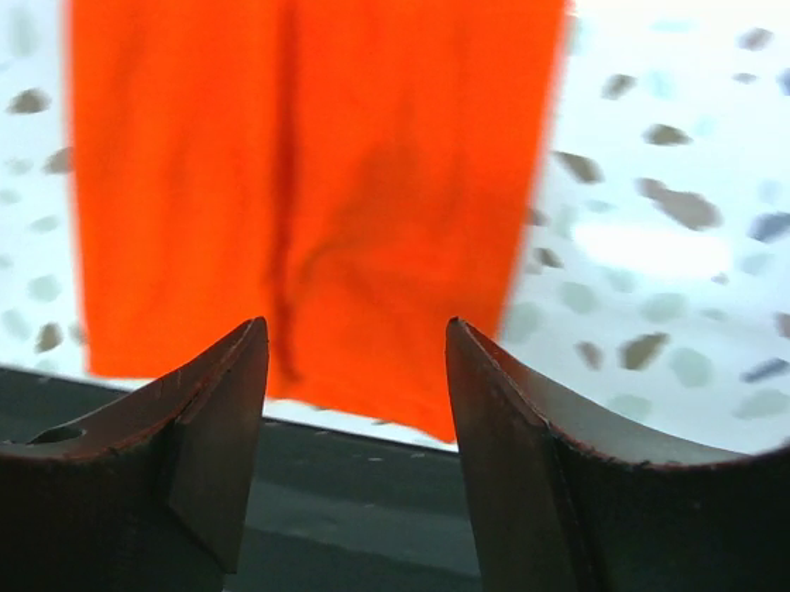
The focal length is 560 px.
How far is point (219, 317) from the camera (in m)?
0.247
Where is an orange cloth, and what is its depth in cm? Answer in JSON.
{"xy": [311, 103], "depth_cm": 21.8}
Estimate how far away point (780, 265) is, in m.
0.202
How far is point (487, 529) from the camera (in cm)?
10.4
